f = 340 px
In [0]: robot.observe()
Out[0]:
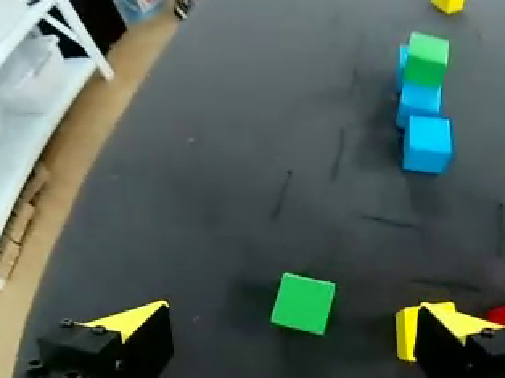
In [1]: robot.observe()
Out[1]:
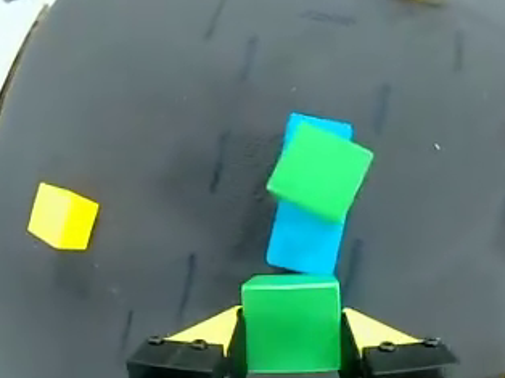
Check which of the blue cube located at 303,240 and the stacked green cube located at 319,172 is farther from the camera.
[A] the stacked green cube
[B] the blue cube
B

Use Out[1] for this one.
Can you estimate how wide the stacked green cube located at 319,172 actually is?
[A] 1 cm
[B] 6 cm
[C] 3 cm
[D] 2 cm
C

